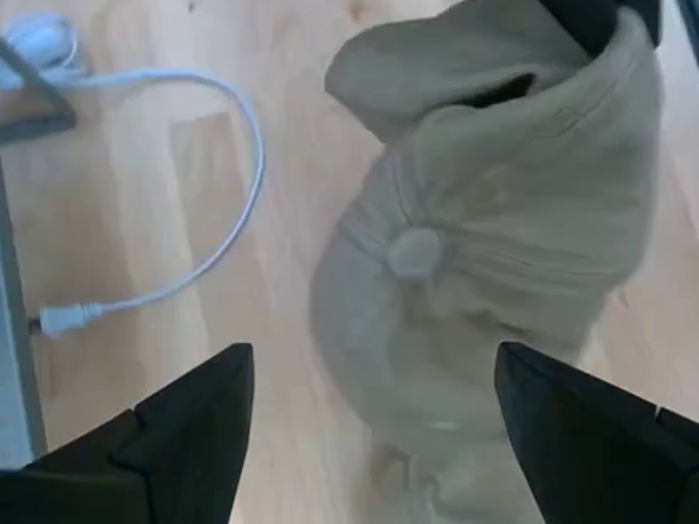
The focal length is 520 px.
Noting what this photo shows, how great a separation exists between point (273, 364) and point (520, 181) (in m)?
0.28

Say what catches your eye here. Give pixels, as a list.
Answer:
- white cable (242, 221)

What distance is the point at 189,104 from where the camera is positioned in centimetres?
40.1

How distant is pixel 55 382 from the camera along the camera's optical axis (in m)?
0.36

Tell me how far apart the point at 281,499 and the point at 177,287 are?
0.17m

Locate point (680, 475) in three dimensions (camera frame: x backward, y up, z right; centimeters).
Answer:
(-6.0, -2.4, 3.7)

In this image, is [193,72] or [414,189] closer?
[414,189]

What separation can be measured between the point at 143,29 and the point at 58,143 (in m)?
0.11

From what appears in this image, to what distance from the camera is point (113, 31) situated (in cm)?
40.7

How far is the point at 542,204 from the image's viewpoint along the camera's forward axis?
5.53 inches

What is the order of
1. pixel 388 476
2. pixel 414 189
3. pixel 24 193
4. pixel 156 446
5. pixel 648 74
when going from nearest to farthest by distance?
pixel 156 446, pixel 648 74, pixel 414 189, pixel 388 476, pixel 24 193

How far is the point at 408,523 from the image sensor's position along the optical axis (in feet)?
1.04

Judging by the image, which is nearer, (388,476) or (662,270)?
(388,476)

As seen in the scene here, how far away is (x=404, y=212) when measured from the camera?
0.15 m

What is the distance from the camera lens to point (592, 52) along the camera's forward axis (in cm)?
12.7

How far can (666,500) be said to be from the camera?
6.2cm

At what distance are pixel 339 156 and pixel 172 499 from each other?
0.36m

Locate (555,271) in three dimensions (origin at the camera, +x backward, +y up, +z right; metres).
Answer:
(-0.150, -0.003, 0.058)
